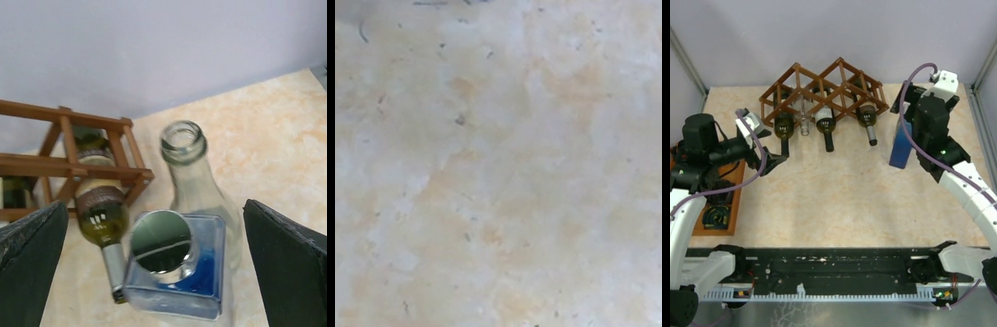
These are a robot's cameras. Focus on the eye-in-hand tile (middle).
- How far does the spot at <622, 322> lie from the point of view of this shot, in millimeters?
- Approximately 455mm.
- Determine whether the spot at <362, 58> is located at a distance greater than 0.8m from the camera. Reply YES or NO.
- NO.
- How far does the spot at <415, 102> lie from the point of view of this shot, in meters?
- Approximately 0.51m.
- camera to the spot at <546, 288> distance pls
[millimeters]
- Approximately 459mm.
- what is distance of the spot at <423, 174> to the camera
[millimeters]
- Approximately 487mm.
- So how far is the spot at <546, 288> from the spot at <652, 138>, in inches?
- Approximately 5in.
